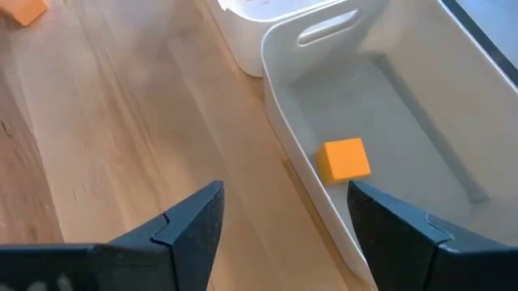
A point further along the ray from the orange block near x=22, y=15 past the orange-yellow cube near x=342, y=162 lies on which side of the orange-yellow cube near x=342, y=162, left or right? right
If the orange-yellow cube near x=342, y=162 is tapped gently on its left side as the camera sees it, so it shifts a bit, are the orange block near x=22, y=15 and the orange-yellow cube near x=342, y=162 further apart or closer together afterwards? further apart
